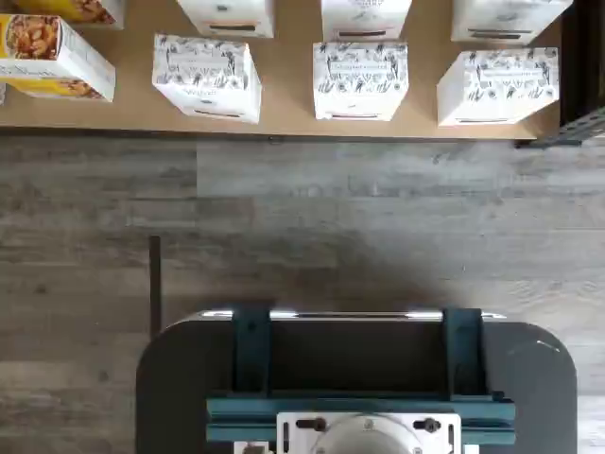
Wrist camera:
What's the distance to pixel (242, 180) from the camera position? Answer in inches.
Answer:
39.3 in.
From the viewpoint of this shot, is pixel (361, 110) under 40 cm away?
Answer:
No.
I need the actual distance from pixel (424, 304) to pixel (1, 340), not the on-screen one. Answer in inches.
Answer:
29.3 in.
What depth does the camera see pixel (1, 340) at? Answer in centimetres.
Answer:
100.9 cm.
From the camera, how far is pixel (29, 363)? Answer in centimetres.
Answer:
100.8 cm.
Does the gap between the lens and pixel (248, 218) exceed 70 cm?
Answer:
Yes.
